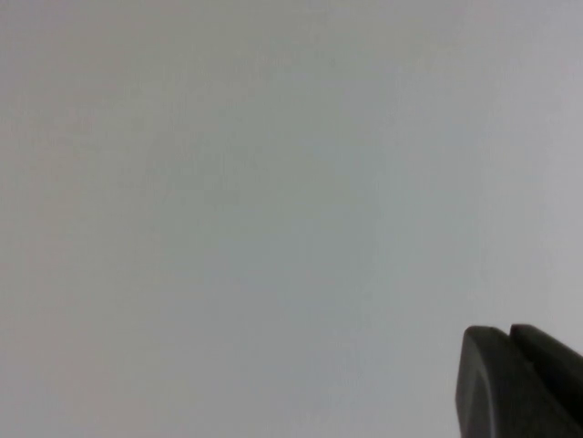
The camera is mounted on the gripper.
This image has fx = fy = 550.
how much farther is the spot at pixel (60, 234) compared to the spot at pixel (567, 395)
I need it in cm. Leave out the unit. 39.6
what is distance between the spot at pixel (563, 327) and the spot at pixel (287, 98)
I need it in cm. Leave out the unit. 32.7
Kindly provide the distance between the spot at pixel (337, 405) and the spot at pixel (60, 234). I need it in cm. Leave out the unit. 29.0
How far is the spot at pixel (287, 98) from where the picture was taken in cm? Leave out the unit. 47.8
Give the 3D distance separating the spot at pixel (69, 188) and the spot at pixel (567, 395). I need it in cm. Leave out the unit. 45.9
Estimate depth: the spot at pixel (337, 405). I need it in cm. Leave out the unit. 50.4
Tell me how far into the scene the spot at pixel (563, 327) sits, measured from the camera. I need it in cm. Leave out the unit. 51.0
